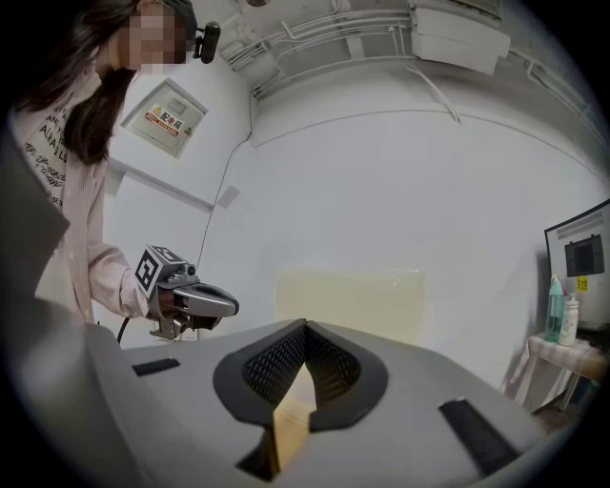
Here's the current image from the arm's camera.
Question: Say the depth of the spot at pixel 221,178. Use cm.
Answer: 93.9 cm

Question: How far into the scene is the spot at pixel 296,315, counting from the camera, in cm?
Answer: 22.5 cm

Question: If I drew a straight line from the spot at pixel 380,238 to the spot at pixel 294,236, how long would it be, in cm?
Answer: 42.3 cm

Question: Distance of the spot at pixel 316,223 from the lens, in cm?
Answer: 71.6 cm

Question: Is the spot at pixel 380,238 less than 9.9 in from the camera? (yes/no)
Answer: no

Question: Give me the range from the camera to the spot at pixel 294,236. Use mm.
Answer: 750 mm

